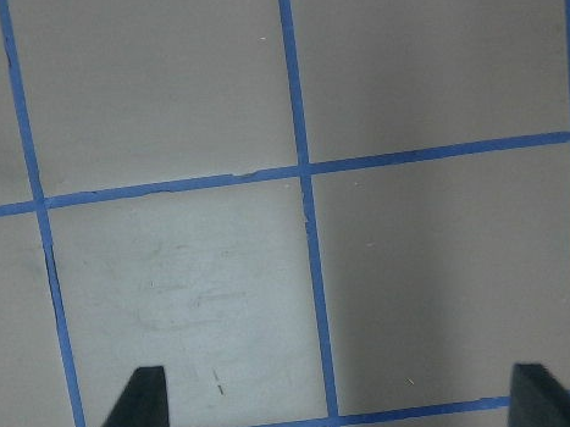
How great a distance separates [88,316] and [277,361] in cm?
18.0

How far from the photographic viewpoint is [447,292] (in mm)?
515

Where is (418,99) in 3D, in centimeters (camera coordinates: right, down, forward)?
(11.6, -9.9, 49.9)

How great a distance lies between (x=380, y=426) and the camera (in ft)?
1.740

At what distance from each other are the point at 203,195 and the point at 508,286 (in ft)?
0.944

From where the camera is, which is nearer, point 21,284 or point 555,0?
point 555,0

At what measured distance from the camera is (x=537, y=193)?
0.503 metres

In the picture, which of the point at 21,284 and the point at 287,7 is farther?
the point at 21,284

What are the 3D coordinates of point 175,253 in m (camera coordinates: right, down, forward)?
(-0.100, 0.036, 0.520)

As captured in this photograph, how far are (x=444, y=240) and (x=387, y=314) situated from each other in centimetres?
8.4

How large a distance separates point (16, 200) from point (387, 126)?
338 millimetres

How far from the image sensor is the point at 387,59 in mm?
496

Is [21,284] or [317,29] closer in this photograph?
[317,29]

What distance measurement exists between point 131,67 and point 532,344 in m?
0.439

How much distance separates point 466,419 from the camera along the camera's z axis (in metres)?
0.527

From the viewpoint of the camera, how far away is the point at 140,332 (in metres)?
0.529

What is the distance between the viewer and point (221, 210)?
1.689 ft

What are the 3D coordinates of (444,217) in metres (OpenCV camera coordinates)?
(0.143, 0.004, 0.508)

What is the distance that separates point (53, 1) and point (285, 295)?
32.6 centimetres

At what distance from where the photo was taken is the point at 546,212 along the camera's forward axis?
50.4cm

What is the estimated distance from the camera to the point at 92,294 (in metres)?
0.527
